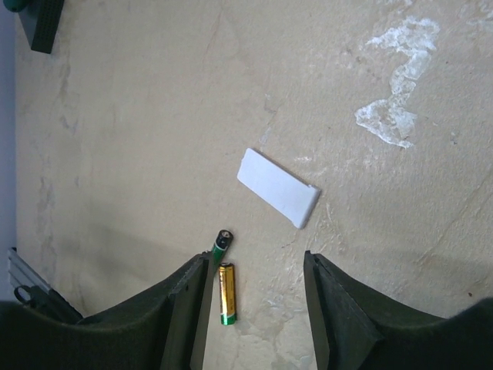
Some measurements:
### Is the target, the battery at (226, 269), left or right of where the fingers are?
left

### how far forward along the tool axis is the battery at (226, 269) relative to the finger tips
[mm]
approx. 38 mm

